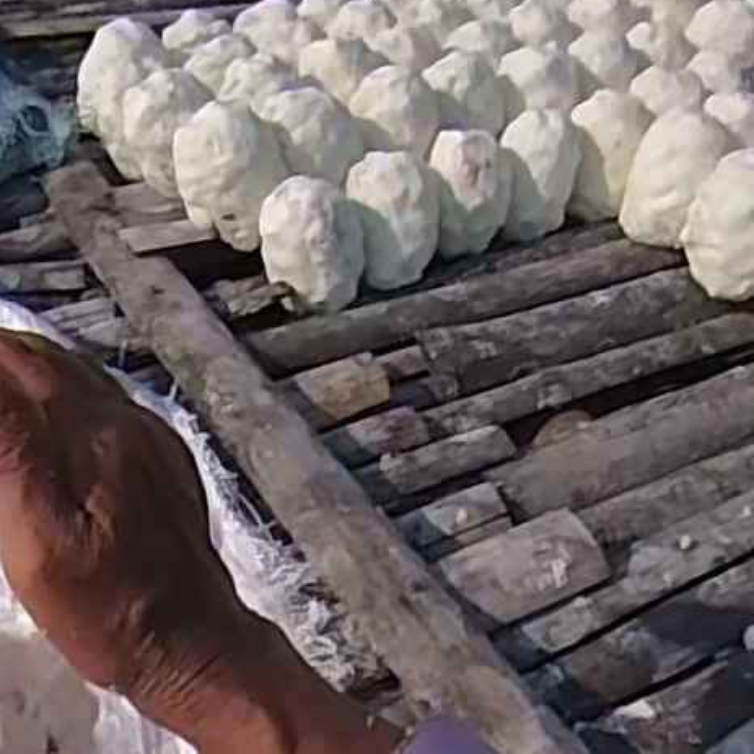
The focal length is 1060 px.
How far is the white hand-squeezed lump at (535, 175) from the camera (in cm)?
94.2
